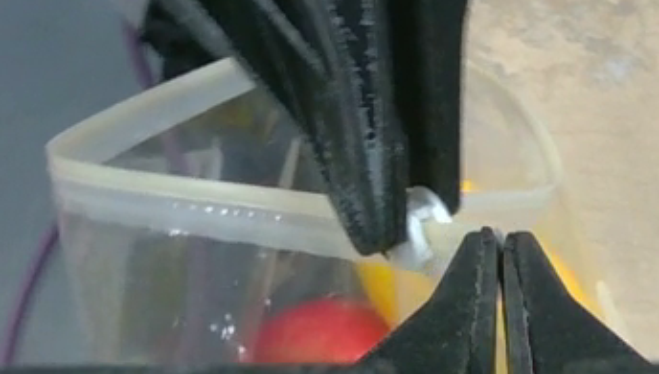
Input: Check whether the distance from the camera to the point at (523, 323) is below 7 inches.
Output: yes
Input: Estimate the camera's range to the point at (443, 73). In inches, please.
Output: Looks like 5.8 inches.
Input: Pick the nearer of the point at (282, 35) and the point at (644, 298).
Output: The closer one is the point at (282, 35).
Input: distance camera the point at (380, 146)
In inches, please.
Output: That's 5.8 inches.
